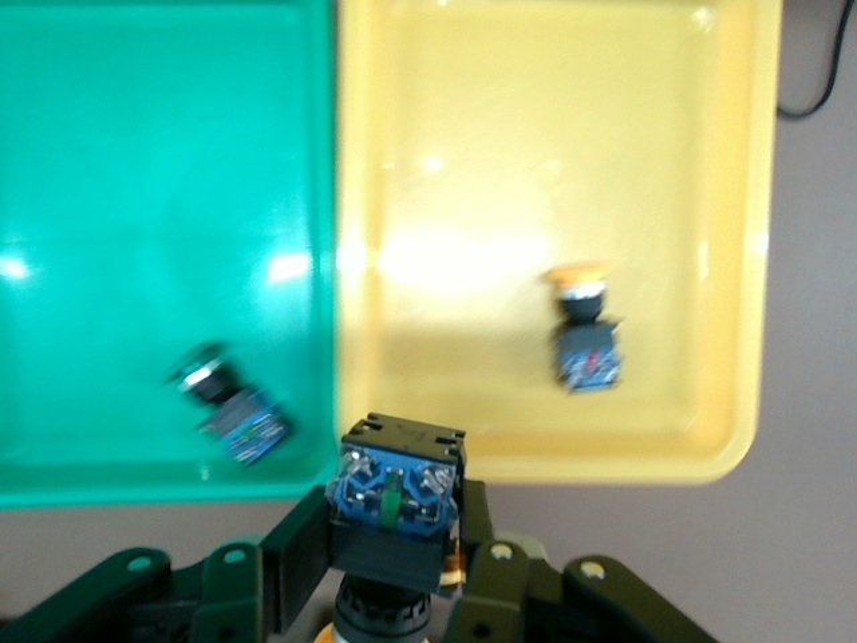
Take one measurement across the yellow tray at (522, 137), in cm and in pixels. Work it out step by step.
Actual size ≈ 26.7 cm
Edge pixels: (339, 241), (766, 241)
Apparent size = 766 - 339 = 427 px
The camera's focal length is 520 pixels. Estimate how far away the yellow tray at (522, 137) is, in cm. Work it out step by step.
Distance from the camera = focal length × actual size / apparent size = 520 × 26.7 / 427 = 32.5 cm
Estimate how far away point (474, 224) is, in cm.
34.2
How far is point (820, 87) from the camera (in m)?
0.346
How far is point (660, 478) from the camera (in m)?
0.333
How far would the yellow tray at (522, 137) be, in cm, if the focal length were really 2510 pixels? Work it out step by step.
Distance from the camera = focal length × actual size / apparent size = 2510 × 26.7 / 427 = 156.9 cm
